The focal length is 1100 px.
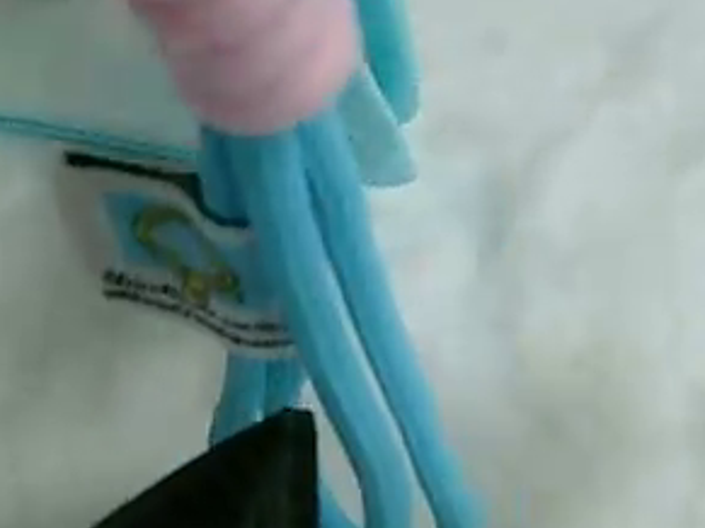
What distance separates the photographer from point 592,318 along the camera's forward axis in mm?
187

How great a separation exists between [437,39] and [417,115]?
0.019 m

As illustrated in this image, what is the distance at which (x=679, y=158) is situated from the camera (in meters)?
0.200

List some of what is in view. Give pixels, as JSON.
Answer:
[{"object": "small label", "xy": [170, 267]}]

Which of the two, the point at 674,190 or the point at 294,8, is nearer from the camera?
the point at 294,8

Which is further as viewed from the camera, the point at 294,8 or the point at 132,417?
the point at 132,417

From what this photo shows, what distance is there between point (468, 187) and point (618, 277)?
3.2cm

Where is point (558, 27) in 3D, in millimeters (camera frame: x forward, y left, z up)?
(217, -40, 46)

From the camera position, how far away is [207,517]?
0.114 metres

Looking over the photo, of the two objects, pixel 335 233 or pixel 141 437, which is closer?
pixel 335 233

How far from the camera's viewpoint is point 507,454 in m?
0.178

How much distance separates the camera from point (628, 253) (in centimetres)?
19.2

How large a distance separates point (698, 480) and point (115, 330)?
10.3 centimetres

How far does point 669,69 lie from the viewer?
209 millimetres

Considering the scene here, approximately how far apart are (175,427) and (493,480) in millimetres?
55

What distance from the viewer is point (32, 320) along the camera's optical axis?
201 millimetres

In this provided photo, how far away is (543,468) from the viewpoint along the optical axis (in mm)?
176

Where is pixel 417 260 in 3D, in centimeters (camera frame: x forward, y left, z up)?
(19.7, -1.2, 0.1)
